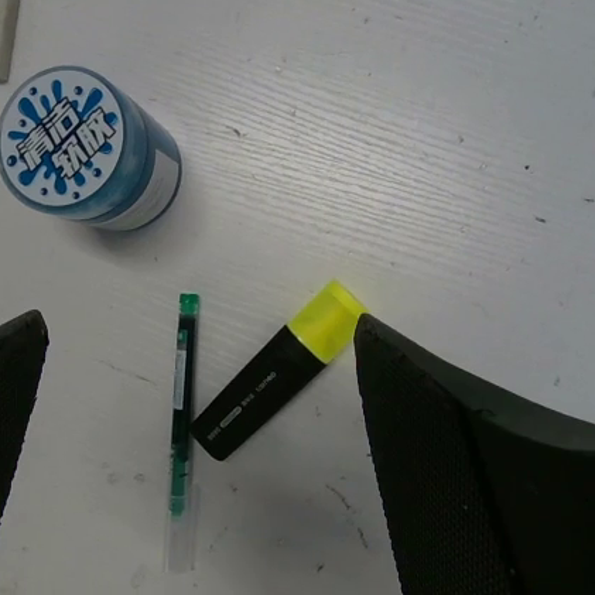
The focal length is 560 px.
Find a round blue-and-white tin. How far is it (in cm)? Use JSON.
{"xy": [82, 156], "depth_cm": 23.1}
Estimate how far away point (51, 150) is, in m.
0.23
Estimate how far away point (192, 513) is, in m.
0.28
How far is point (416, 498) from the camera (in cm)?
10.3
